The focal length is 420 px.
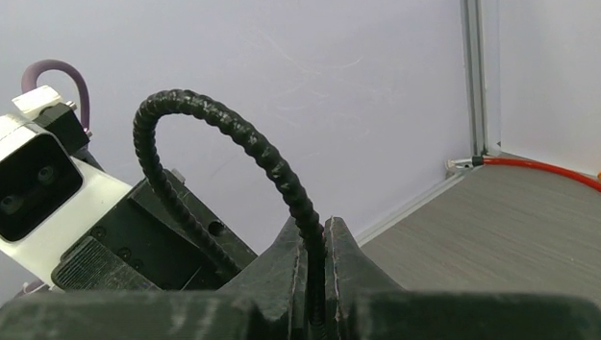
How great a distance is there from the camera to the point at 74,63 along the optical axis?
20.88 inches

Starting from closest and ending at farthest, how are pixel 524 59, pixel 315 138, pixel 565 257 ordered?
pixel 565 257
pixel 315 138
pixel 524 59

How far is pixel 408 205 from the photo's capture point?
0.851 meters

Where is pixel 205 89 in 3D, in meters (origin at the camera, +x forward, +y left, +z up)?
(0.621, 0.138, 0.117)

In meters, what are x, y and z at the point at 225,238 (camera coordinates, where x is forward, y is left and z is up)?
(0.196, 0.035, -0.032)

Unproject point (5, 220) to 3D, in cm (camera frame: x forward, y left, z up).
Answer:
(18.2, 12.4, -2.1)

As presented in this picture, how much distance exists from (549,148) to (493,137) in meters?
0.135

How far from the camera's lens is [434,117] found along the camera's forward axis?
2.904 ft

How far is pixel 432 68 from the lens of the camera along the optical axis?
84.2cm

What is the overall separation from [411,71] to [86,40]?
0.563m

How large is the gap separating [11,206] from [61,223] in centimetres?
2.4

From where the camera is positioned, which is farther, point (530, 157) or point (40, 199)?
point (530, 157)

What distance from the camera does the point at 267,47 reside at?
25.68 inches

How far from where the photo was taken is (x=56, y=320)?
1.35 inches

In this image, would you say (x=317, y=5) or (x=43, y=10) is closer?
(x=43, y=10)

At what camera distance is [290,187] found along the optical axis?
0.103 m

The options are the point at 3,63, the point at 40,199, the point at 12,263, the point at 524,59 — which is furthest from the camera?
the point at 524,59

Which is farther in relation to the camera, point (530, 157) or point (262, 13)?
point (530, 157)

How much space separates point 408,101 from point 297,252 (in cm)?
77.7

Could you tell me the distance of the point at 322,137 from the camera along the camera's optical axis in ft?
2.459

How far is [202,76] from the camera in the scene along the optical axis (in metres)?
0.613

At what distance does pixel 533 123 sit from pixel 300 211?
2.939 ft

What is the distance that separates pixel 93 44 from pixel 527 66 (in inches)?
29.97
